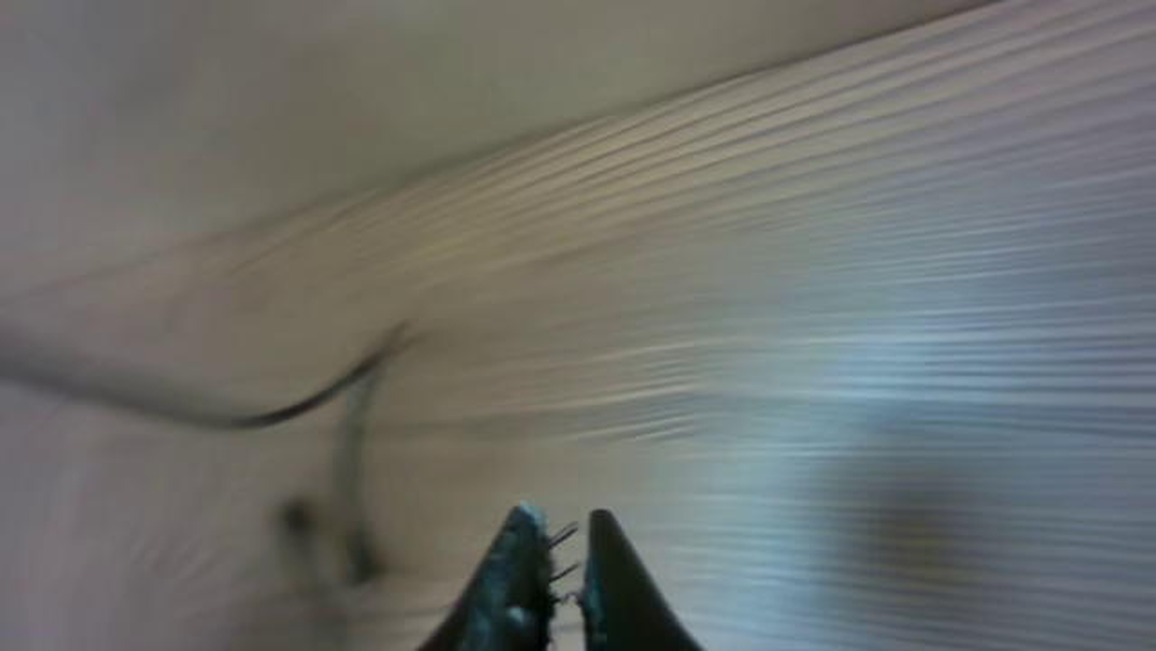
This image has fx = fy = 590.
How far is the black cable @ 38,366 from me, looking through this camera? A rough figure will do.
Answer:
The distance between the lens and the black cable @ 38,366 is 0.63 meters.
